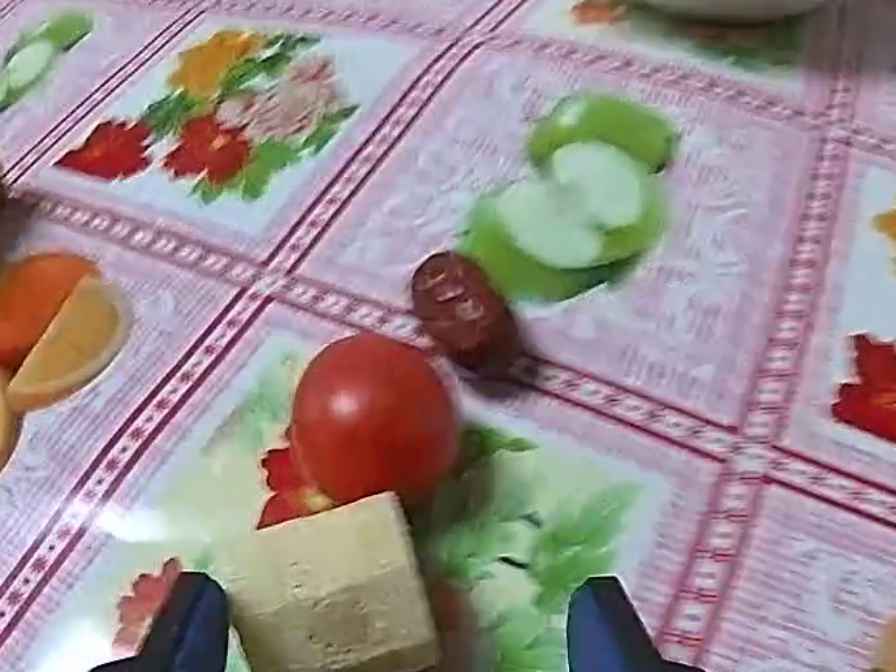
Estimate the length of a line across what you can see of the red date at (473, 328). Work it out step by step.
True size ≈ 3.0 cm
Endpoints: (424, 260), (504, 371)
Apparent size = √((504 - 424)² + (371 - 260)²) = 137 px
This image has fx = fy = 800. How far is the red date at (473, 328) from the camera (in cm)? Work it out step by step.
Distance from the camera = focal length · true size / apparent size = 800 · 3.0 / 137 = 17.5 cm
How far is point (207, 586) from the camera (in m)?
0.12
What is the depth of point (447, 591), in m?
0.14
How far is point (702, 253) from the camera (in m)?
0.19
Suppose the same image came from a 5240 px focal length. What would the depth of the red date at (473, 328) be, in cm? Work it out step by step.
Distance from the camera = focal length · true size / apparent size = 5240 · 3.0 / 137 = 114.7 cm
